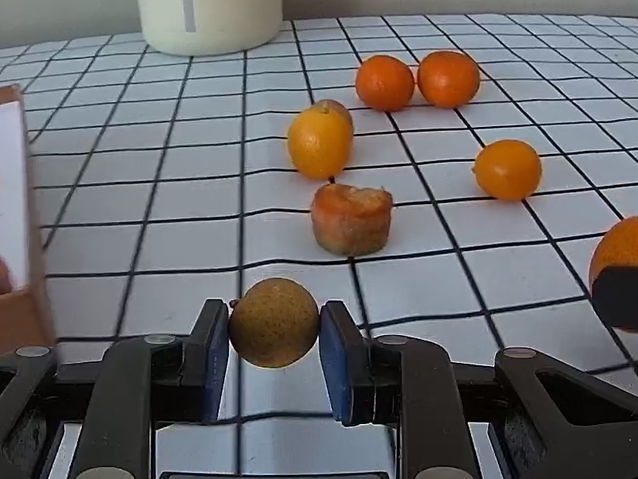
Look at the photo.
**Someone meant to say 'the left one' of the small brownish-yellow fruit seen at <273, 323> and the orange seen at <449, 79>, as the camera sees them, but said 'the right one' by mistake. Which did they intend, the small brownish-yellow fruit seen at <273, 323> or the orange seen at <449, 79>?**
The small brownish-yellow fruit

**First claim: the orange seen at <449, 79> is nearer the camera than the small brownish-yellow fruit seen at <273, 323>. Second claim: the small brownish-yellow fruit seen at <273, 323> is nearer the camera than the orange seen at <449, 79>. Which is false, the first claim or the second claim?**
The first claim

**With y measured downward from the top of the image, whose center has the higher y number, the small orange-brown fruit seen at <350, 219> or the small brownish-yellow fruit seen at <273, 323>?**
The small brownish-yellow fruit

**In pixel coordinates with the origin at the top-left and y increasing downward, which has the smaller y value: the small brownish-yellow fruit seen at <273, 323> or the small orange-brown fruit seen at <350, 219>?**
The small orange-brown fruit

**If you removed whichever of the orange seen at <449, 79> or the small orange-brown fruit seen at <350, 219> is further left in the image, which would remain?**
The orange

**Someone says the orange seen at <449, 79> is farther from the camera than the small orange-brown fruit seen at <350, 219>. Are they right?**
Yes

